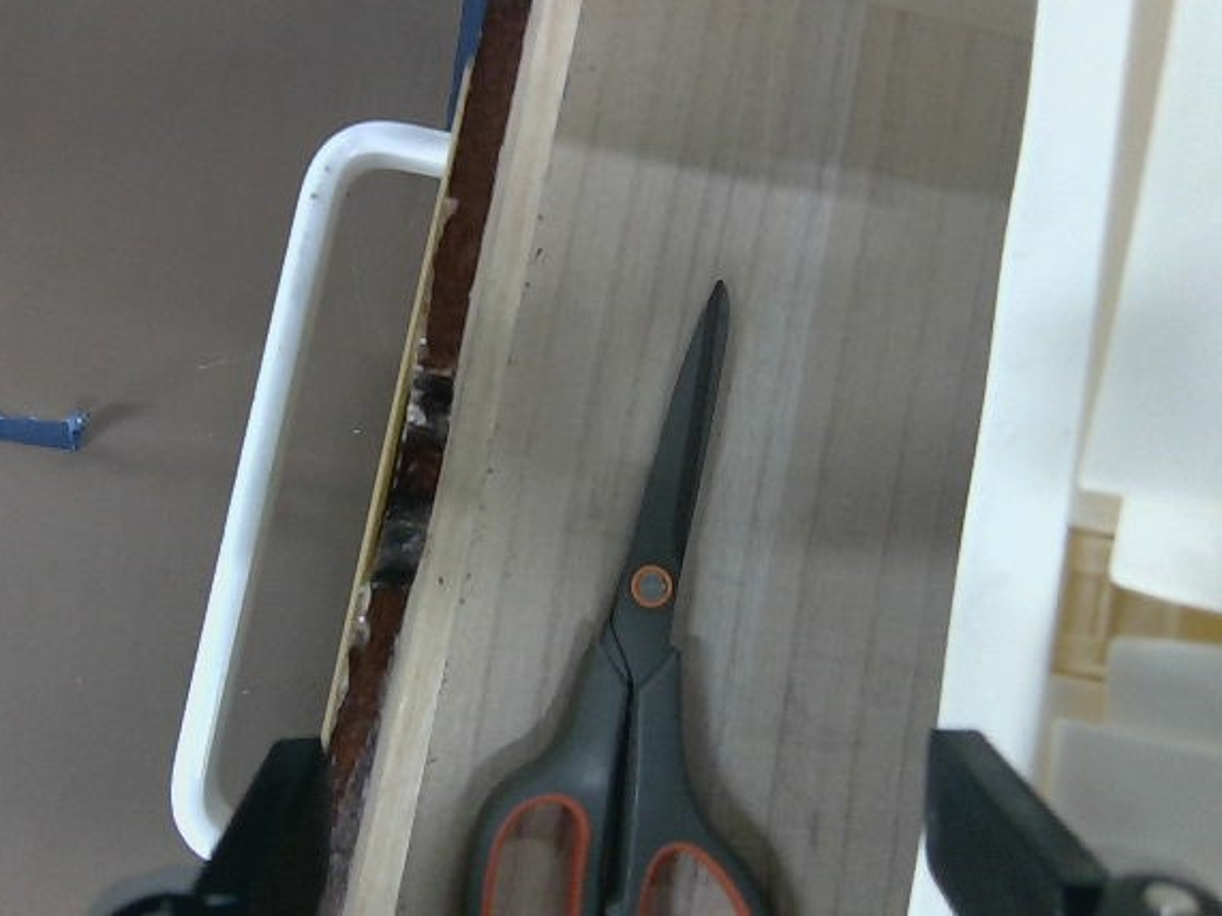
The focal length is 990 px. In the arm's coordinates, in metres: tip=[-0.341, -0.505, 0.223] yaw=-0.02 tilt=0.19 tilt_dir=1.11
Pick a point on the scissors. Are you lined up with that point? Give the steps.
Scissors: pixel (615, 775)
Where the gripper would land: (559, 649)
Gap right in the picture ≈ 0.014 m
Gap up in the picture ≈ -0.032 m
Picture right, in the arm's axes = (cos(yaw), sin(yaw)) = (cos(-0.02), sin(-0.02)) = (1.000, -0.020)
Picture up, in the arm's axes = (-sin(yaw), cos(yaw)) = (0.020, 1.000)
Move = gap right × picture right + gap up × picture up = 0.014 × (1.000, -0.020) + (-0.032) × (0.020, 1.000) = (0.013, -0.032) m
Goal = tip + move = (-0.341, -0.505) + (0.013, -0.032) = (-0.328, -0.537) m
Length of the move = √(0.013² + (-0.032)²) = 0.035 m
Lined up (within 0.02 m)? 0.035 ≥ 0.02, so no
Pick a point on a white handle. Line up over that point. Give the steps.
White handle: pixel (377, 144)
Where the gripper would land: (559, 649)
Gap right in the picture ≈ -0.045 m
Gap up in the picture ≈ 0.125 m
Picture right, in the arm's axes = (cos(yaw), sin(yaw)) = (cos(-0.02), sin(-0.02)) = (1.000, -0.020)
Picture up, in the arm's axes = (-sin(yaw), cos(yaw)) = (0.020, 1.000)
Move = gap right × picture right + gap up × picture up = -0.045 × (1.000, -0.020) + 0.125 × (0.020, 1.000) = (-0.042, 0.126) m
Goal = tip + move = (-0.341, -0.505) + (-0.042, 0.126) = (-0.383, -0.379) m
Length of the move = √((-0.042)² + 0.126²) = 0.133 m
Lined up to begin with (within 0.02 m)? 0.133 ≥ 0.02, so no
